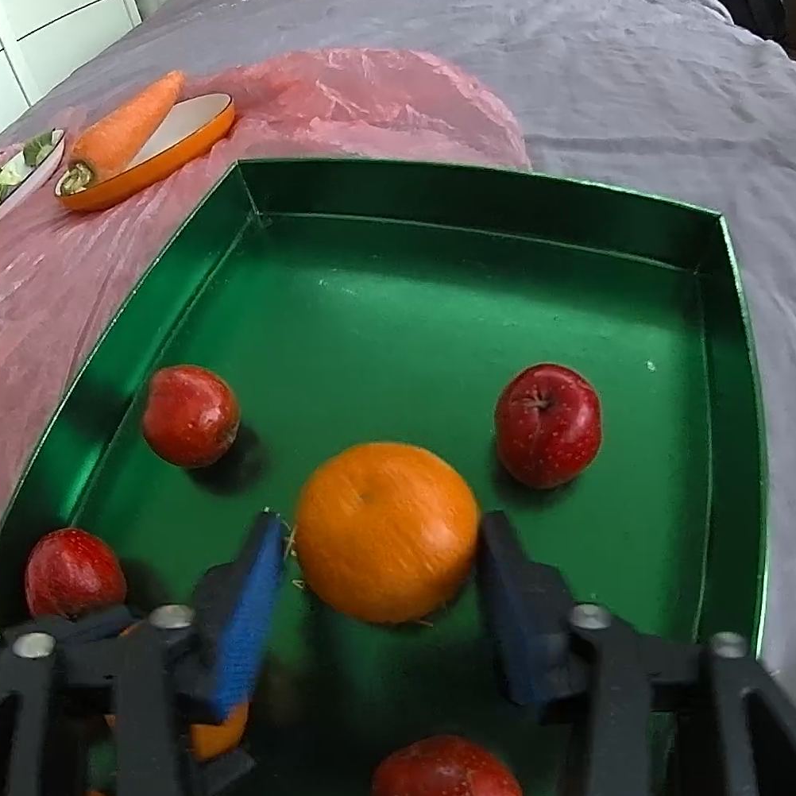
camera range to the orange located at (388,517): 10.2 cm.
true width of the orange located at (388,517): 4.1 cm.
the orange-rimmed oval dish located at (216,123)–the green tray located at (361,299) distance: 23.6 cm.
